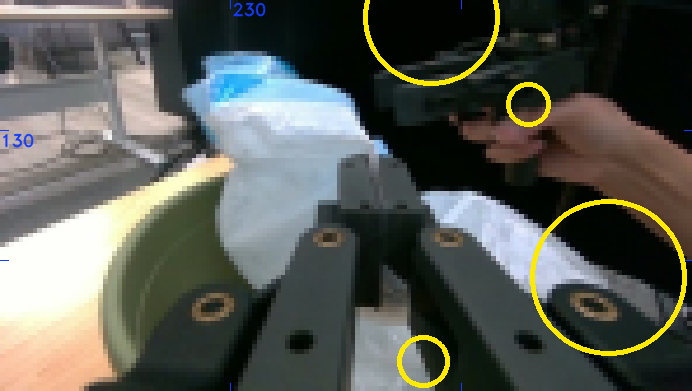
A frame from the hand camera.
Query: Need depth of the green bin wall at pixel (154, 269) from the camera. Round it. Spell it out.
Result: Twenty-two centimetres
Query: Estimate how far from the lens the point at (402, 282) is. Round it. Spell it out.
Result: Nine centimetres
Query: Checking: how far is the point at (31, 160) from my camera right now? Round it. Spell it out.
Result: One hundred seventy-one centimetres
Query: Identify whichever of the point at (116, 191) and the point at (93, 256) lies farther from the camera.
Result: The point at (116, 191)
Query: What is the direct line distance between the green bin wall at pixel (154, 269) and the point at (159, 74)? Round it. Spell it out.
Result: Two hundred eight centimetres
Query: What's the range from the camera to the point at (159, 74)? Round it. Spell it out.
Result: One hundred ninety-five centimetres
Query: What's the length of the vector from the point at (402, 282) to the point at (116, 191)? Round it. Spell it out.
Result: One hundred eighty-six centimetres
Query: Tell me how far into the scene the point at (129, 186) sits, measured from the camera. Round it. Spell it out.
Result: One hundred sixty-six centimetres
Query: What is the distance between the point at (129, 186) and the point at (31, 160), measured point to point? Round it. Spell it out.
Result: Fifty-three centimetres
